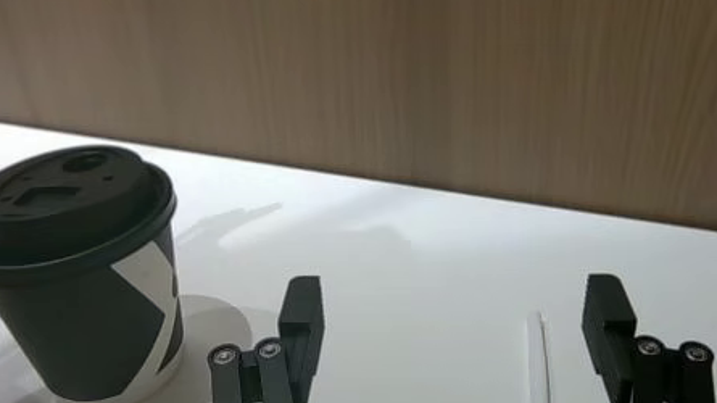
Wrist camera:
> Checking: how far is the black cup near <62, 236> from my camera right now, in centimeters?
Roughly 24.8 centimeters from the viewpoint.
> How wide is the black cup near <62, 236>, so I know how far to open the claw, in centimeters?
That'd be about 8.3 centimeters.
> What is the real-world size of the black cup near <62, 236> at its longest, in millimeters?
I'd guess 121 millimeters.
